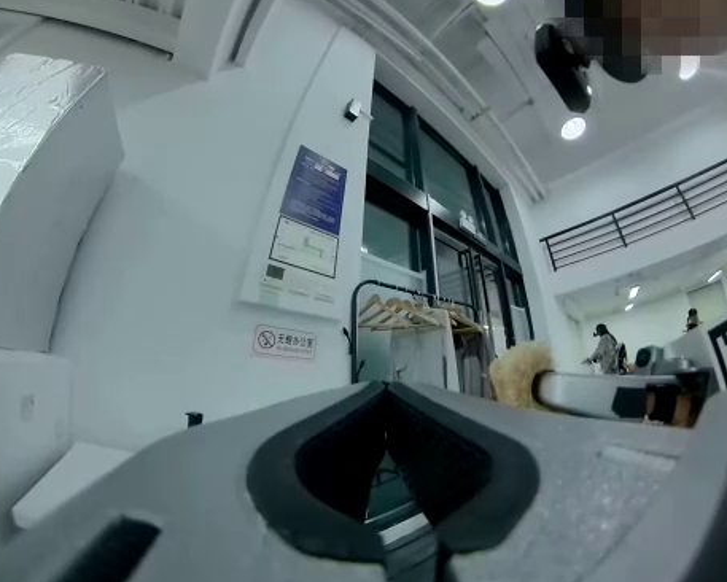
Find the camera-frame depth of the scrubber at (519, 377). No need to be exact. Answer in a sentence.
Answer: The distance between the lens and the scrubber at (519, 377) is 15 cm.
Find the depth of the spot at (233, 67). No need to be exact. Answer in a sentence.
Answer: The distance between the lens and the spot at (233, 67) is 95 cm.
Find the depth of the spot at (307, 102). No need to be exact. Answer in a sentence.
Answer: The distance between the lens and the spot at (307, 102) is 123 cm.
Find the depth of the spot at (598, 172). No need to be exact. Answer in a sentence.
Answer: The distance between the lens and the spot at (598, 172) is 352 cm.
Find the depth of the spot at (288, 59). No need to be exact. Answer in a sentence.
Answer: The distance between the lens and the spot at (288, 59) is 123 cm.
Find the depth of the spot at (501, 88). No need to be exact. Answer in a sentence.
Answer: The distance between the lens and the spot at (501, 88) is 280 cm.
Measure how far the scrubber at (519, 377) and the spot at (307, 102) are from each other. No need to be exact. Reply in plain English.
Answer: Straight-line distance, the scrubber at (519, 377) to the spot at (307, 102): 170 cm.
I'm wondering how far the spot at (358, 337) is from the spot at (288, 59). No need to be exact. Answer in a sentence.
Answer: The vector from the spot at (288, 59) to the spot at (358, 337) has a length of 191 cm.
